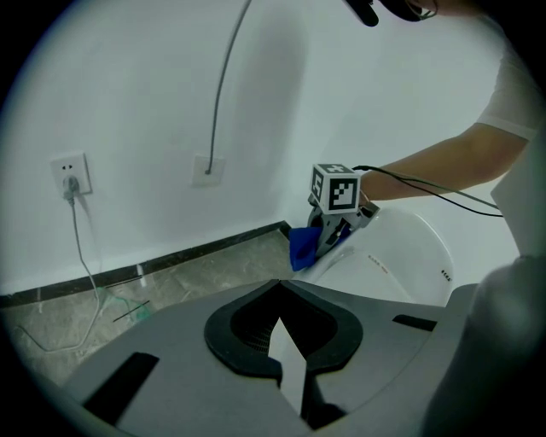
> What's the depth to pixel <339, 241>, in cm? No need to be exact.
27 cm, roughly.
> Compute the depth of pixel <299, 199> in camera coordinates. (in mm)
The camera is 832 mm from pixel <299, 199>.
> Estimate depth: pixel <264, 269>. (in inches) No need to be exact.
26 in, roughly.
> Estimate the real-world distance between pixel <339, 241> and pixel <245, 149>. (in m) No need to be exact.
Just about 0.37 m.
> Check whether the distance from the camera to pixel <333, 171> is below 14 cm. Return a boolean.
false
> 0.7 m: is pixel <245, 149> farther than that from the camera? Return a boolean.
false
